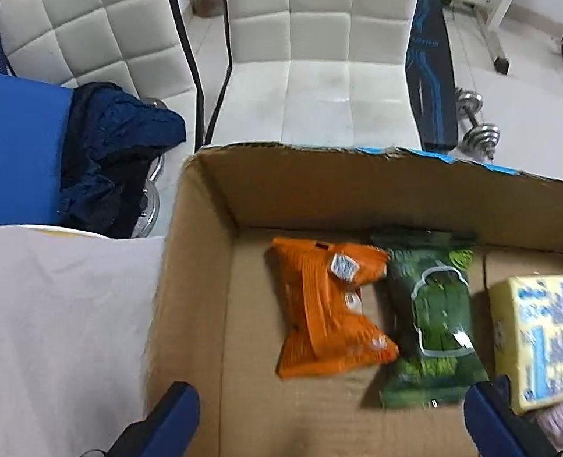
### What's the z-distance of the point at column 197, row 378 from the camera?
Relative to the camera, the point at column 197, row 378 sits at a depth of 19.3 cm.

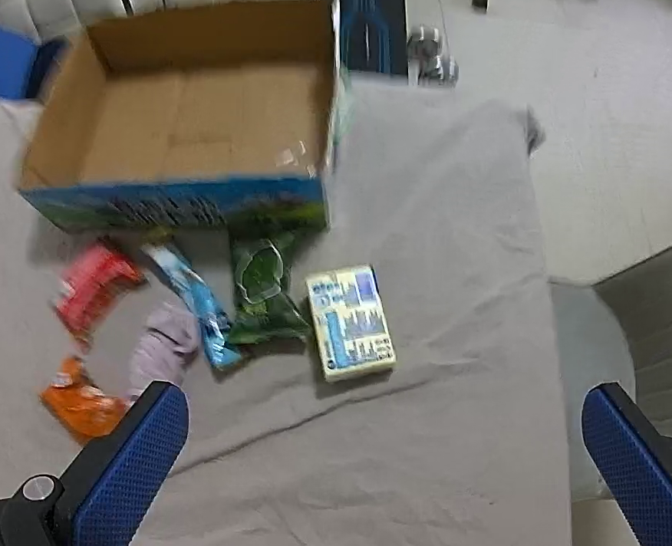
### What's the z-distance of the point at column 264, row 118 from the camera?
Relative to the camera, the point at column 264, row 118 sits at a depth of 55.2 cm.

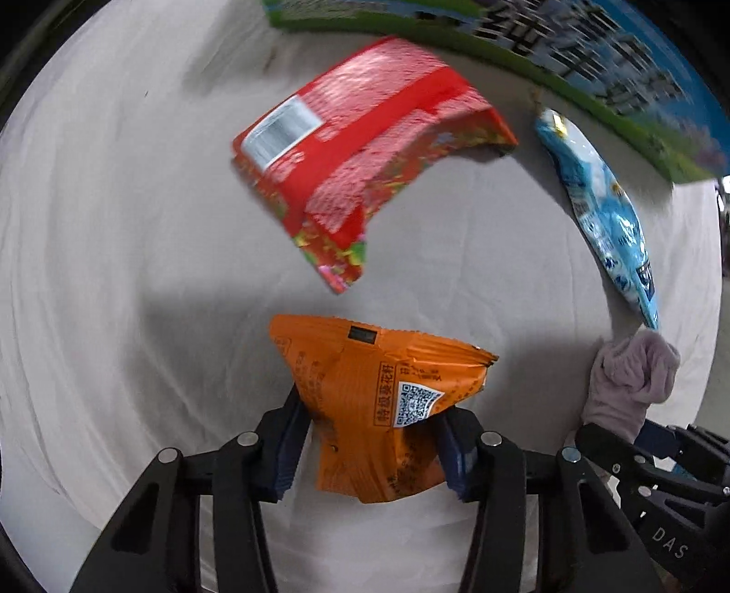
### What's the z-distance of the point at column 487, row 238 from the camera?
Relative to the camera, the point at column 487, row 238 sits at a depth of 10.9 cm.

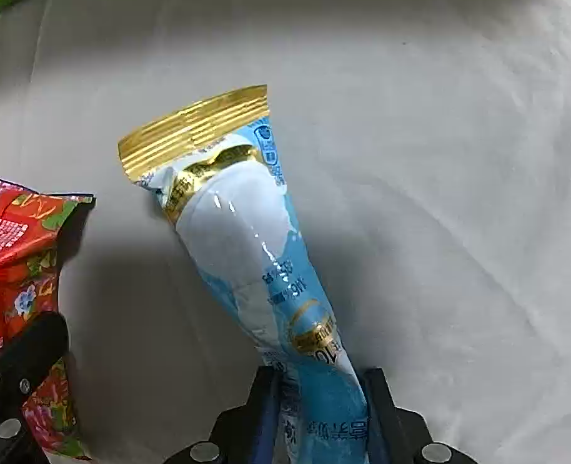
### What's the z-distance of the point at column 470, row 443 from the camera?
Relative to the camera, the point at column 470, row 443 sits at a depth of 10.3 cm.

